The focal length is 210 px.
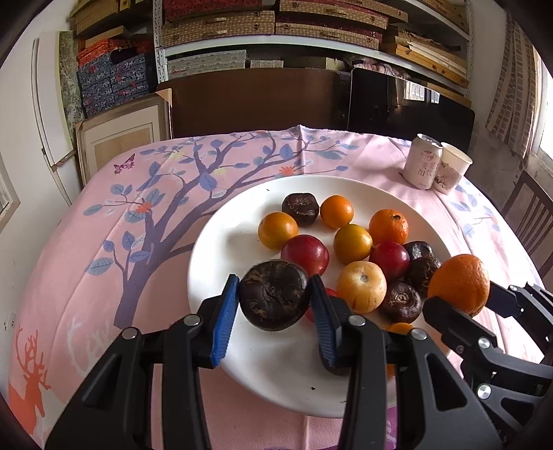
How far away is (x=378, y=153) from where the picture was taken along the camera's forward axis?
403mm

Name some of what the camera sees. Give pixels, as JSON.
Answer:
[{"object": "dark water chestnut", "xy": [274, 294]}, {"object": "white plate", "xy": [221, 277]}]

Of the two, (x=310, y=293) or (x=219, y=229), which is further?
(x=219, y=229)

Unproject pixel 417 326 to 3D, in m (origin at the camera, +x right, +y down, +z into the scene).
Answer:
(0.126, 0.086, 0.140)

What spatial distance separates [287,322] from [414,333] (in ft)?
0.211

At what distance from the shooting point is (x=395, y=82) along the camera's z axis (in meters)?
0.729

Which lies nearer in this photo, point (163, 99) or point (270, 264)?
point (270, 264)

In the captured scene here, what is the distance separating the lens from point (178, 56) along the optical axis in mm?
707

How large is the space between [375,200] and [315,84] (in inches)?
34.39

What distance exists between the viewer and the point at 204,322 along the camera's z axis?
3.08 inches

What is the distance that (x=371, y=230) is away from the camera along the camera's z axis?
208 millimetres

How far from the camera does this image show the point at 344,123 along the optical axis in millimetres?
934

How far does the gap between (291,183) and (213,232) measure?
0.377ft

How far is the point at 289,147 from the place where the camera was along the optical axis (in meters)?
0.383

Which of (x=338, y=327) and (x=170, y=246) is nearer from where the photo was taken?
(x=338, y=327)

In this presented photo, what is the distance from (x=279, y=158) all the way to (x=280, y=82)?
72.5cm

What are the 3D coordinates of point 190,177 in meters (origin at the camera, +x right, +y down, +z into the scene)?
(-0.131, -0.080, 0.314)

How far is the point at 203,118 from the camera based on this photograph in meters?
0.888
